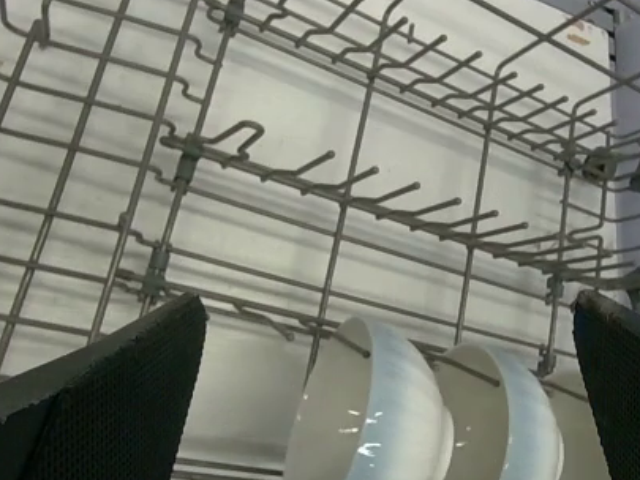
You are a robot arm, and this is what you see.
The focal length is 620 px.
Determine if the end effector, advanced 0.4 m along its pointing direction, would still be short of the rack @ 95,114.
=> No
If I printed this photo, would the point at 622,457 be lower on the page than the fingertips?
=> Yes
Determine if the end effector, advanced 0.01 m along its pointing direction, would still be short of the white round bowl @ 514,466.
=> Yes
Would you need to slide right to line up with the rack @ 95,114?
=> No
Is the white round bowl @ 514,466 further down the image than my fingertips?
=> Yes
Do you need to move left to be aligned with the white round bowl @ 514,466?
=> No
